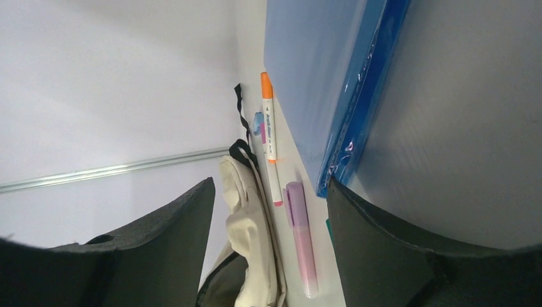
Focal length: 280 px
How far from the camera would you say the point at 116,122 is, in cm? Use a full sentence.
Measured from the camera, the point at 116,122 is 81.1 cm away.

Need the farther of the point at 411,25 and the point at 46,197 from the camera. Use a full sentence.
Checking the point at 411,25 against the point at 46,197, the farther from the camera turns out to be the point at 46,197.

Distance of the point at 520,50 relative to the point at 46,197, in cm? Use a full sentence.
The estimated distance from the point at 520,50 to the point at 46,197 is 130.7 cm.

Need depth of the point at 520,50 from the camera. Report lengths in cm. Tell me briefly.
The point at 520,50 is at a depth of 6.1 cm.

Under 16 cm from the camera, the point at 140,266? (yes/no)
Yes.

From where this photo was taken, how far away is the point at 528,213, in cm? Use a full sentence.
The point at 528,213 has a depth from the camera of 6.5 cm.

